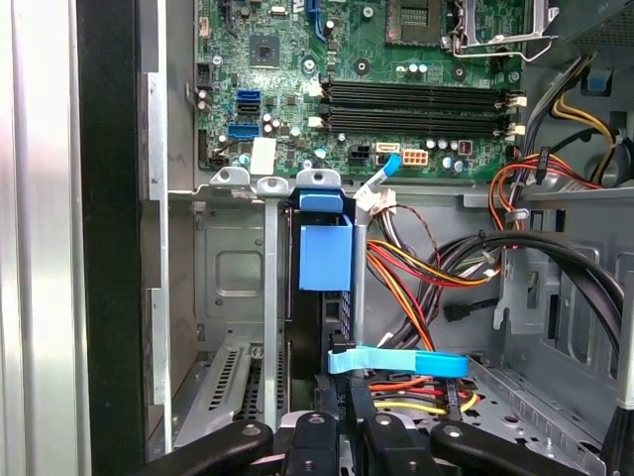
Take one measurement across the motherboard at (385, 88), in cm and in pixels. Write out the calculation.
Physical span ~ 24.0 cm
Edges: (195, 87), (518, 90)
Span in the image = sqrt((518 - 195)**2 + (90 - 87)**2) = 323 px
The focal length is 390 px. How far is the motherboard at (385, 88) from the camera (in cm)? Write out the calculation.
Distance from the camera = focal length * physical span / span in the image = 390 * 24.0 / 323 = 29.0 cm
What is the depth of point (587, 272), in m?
0.22
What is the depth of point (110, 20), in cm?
12.7
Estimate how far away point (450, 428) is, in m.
0.10
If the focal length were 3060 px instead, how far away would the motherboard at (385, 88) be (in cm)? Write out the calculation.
Distance from the camera = focal length * physical span / span in the image = 3060 * 24.0 / 323 = 227.4 cm
